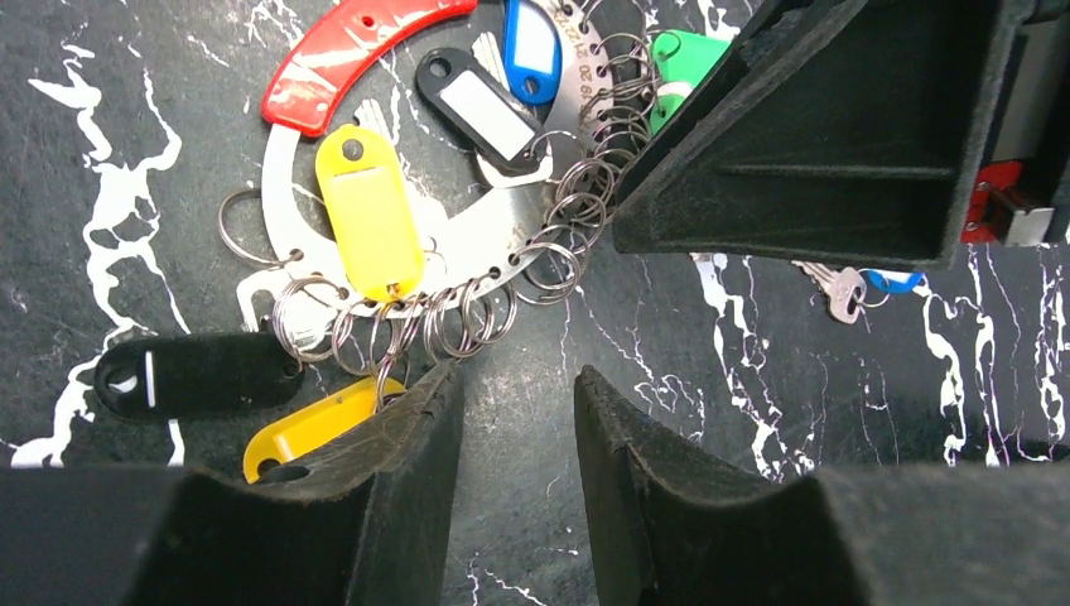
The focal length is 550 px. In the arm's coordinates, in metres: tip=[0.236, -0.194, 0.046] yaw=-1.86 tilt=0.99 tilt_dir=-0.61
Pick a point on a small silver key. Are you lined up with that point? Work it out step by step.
Small silver key: pixel (840, 284)
Spot straight below the gripper: (475, 366)
Error right in the picture ~ 0.178 m
Error up in the picture ~ 0.033 m
Picture right, in the arm's axes = (cos(yaw), sin(yaw)) = (cos(-1.86), sin(-1.86)) = (-0.285, -0.958)
Picture up, in the arm's axes = (-sin(yaw), cos(yaw)) = (0.958, -0.285)
Move = error right * picture right + error up * picture up = 0.178 * (-0.285, -0.958) + 0.033 * (0.958, -0.285) = (-0.019, -0.180) m
Goal = tip + move = (0.236, -0.194) + (-0.019, -0.180) = (0.217, -0.374) m
Distance to move = sqrt((-0.019)**2 + (-0.180)**2) = 0.181 m
Lined up (within 0.02 m)? 0.181 >= 0.02, so no
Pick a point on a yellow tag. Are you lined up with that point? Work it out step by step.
Yellow tag: pixel (358, 167)
Spot straight below the gripper: (475, 366)
Error right in the picture ~ -0.040 m
Error up in the picture ~ 0.056 m
Picture right, in the arm's axes = (cos(yaw), sin(yaw)) = (cos(-1.86), sin(-1.86)) = (-0.285, -0.958)
Picture up, in the arm's axes = (-sin(yaw), cos(yaw)) = (0.958, -0.285)
Move = error right * picture right + error up * picture up = -0.040 * (-0.285, -0.958) + 0.056 * (0.958, -0.285) = (0.065, 0.022) m
Goal = tip + move = (0.236, -0.194) + (0.065, 0.022) = (0.301, -0.172) m
Distance to move = sqrt(0.065**2 + 0.022**2) = 0.069 m
Lined up (within 0.02 m)? 0.069 >= 0.02, so no
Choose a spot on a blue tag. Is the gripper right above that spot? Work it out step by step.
Blue tag: pixel (533, 43)
Spot straight below the gripper: (475, 366)
Error right in the picture ~ 0.019 m
Error up in the picture ~ 0.109 m
Picture right, in the arm's axes = (cos(yaw), sin(yaw)) = (cos(-1.86), sin(-1.86)) = (-0.285, -0.958)
Picture up, in the arm's axes = (-sin(yaw), cos(yaw)) = (0.958, -0.285)
Move = error right * picture right + error up * picture up = 0.019 * (-0.285, -0.958) + 0.109 * (0.958, -0.285) = (0.099, -0.049) m
Goal = tip + move = (0.236, -0.194) + (0.099, -0.049) = (0.335, -0.243) m
Distance to move = sqrt(0.099**2 + (-0.049)**2) = 0.110 m
Lined up (within 0.02 m)? 0.110 >= 0.02, so no
